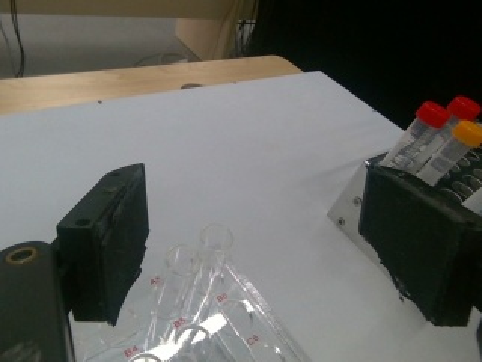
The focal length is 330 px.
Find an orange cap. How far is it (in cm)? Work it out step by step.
Position in the image: (470, 133)
Opposite edges: (458, 123), (481, 142)
Size in the image = sqrt((481 - 458)**2 + (142 - 123)**2) = 30 px
True size ~ 2.1 cm
Distance = focal length * true size / size in the image = 330 * 2.1 / 30 = 23.1 cm
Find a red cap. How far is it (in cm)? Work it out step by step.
Position in the image: (433, 113)
Opposite edges: (422, 106), (445, 123)
Size in the image = sqrt((445 - 422)**2 + (123 - 106)**2) = 29 px
True size ~ 2.0 cm
Distance = focal length * true size / size in the image = 330 * 2.0 / 29 = 22.8 cm
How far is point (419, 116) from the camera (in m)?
0.244
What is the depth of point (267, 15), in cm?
138.0
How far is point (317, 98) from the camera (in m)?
0.511
